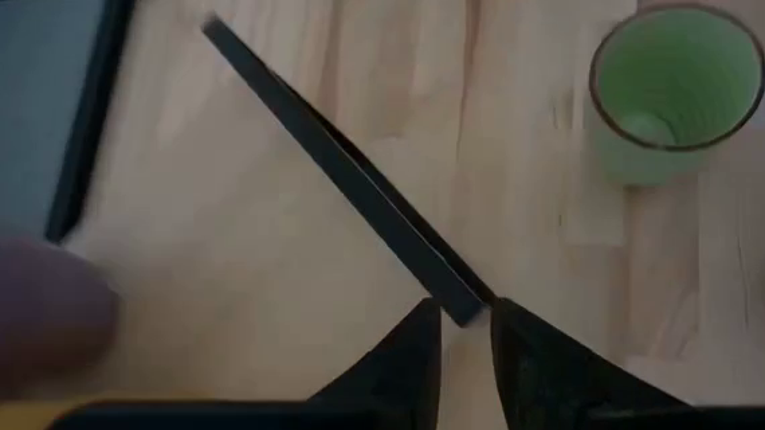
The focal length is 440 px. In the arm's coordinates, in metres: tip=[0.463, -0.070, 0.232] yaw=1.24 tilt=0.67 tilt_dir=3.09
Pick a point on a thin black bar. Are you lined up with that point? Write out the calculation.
Thin black bar: pixel (348, 182)
Where the gripper would land if lowered straight down: (514, 357)
Gap right in the picture ~ -0.059 m
Gap up in the picture ~ 0.067 m
Picture right, in the arm's axes = (cos(yaw), sin(yaw)) = (cos(1.24), sin(1.24)) = (0.325, 0.946)
Picture up, in the arm's axes = (-sin(yaw), cos(yaw)) = (-0.946, 0.325)
Move = gap right * picture right + gap up * picture up = -0.059 * (0.325, 0.946) + 0.067 * (-0.946, 0.325) = (-0.083, -0.034) m
New position = tip + move = (0.463, -0.070) + (-0.083, -0.034) = (0.380, -0.104) m
Length of the move = sqrt((-0.083)**2 + (-0.034)**2) = 0.090 m
Lined up (within 0.02 m)? 0.090 >= 0.02, so no
